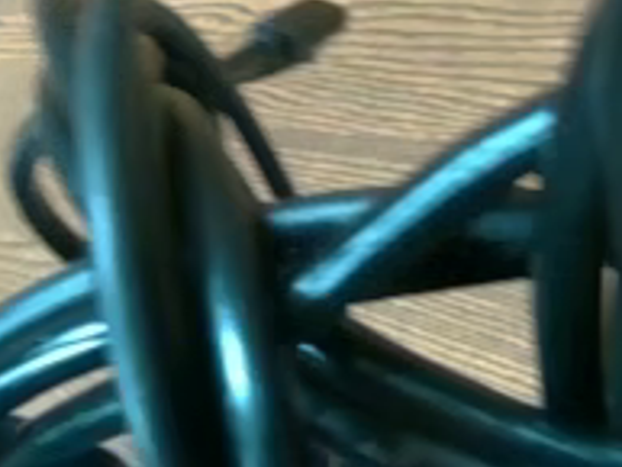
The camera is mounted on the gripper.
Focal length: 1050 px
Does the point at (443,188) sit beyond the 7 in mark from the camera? no
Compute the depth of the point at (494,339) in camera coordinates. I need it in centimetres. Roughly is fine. 36 cm
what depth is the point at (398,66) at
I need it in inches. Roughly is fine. 17 in
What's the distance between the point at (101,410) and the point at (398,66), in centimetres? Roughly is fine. 35 cm
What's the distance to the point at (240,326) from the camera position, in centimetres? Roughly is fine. 8 cm
